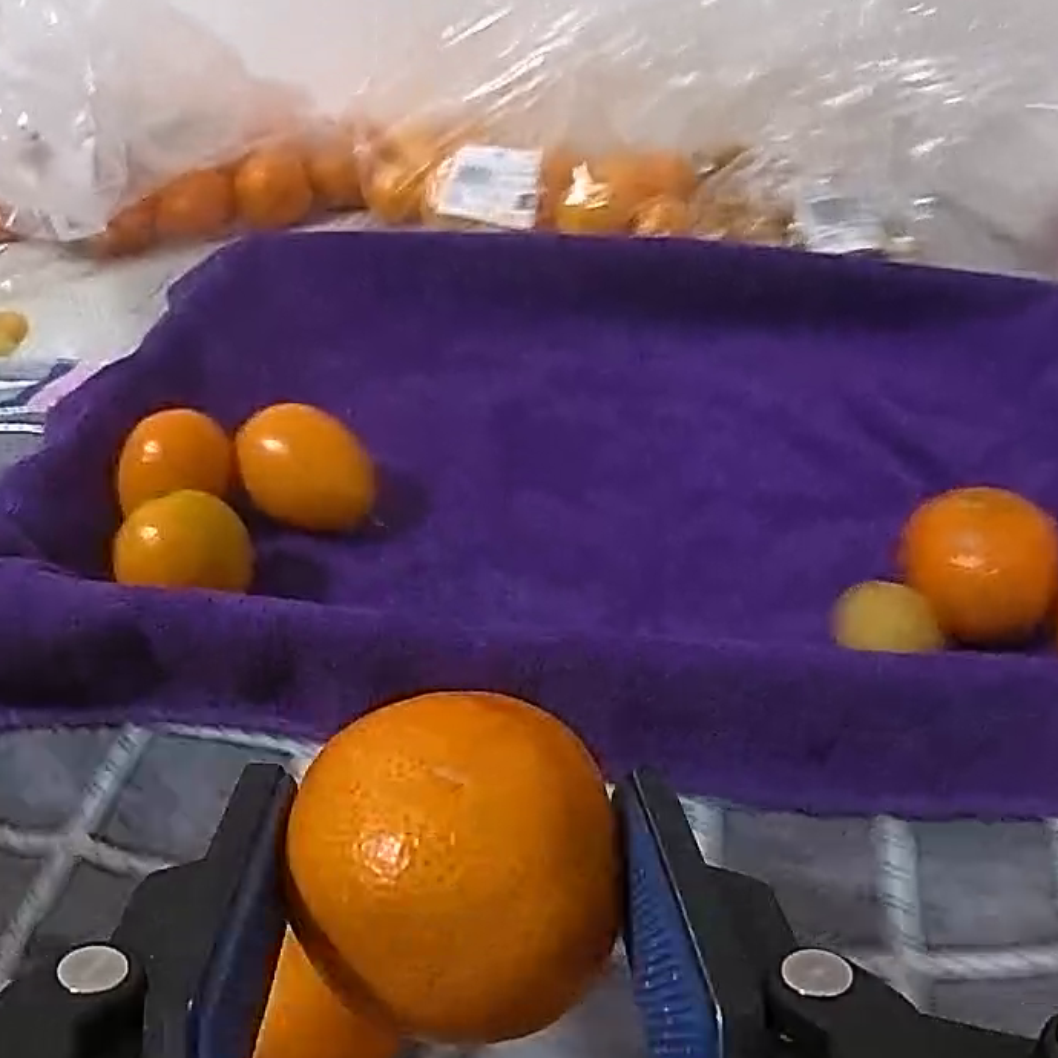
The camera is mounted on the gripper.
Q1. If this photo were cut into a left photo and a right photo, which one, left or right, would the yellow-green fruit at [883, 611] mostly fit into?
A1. right

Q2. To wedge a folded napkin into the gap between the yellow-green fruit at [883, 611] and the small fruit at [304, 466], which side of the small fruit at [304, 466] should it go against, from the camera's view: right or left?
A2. right

